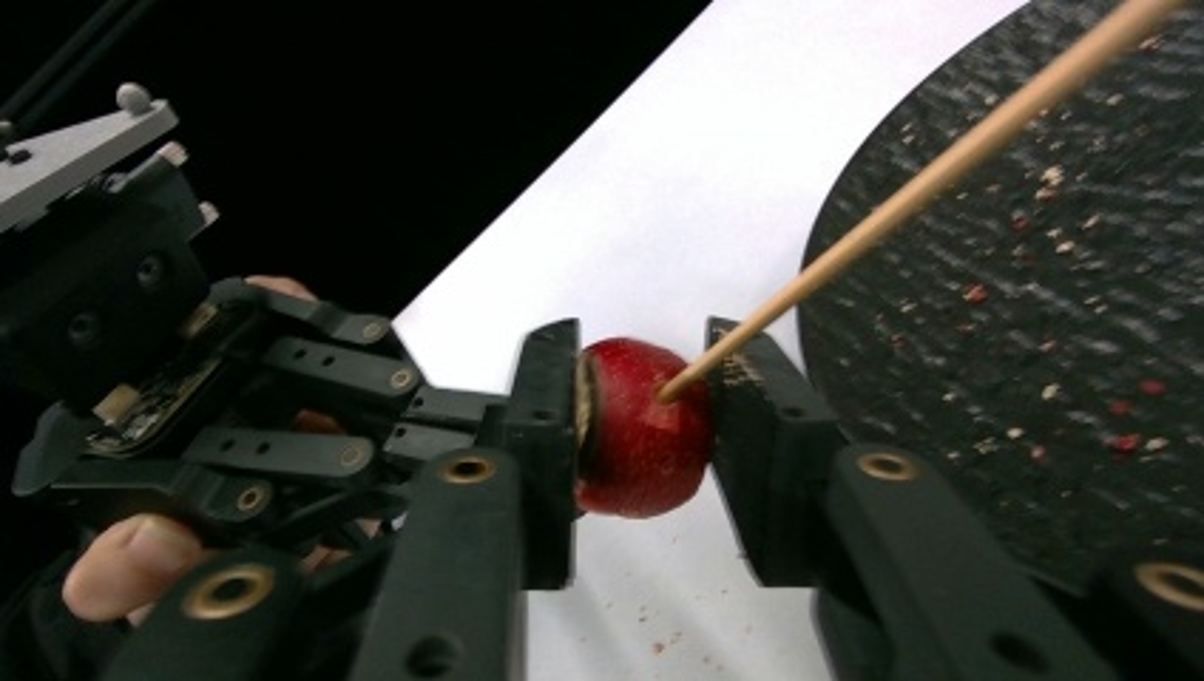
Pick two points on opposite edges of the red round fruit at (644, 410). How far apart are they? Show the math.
Actual size ≈ 2.8 cm
Edges: (644, 341), (644, 517)
Apparent size = 517 − 341 = 176 px
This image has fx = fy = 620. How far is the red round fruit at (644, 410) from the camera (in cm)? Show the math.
Distance from the camera = focal length × actual size ÷ apparent size = 620 × 2.8 ÷ 176 = 9.9 cm
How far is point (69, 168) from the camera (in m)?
0.120
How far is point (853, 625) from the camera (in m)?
0.066
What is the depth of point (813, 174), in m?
0.252
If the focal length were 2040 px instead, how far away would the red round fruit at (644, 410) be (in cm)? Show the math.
Distance from the camera = focal length × actual size ÷ apparent size = 2040 × 2.8 ÷ 176 = 32.5 cm
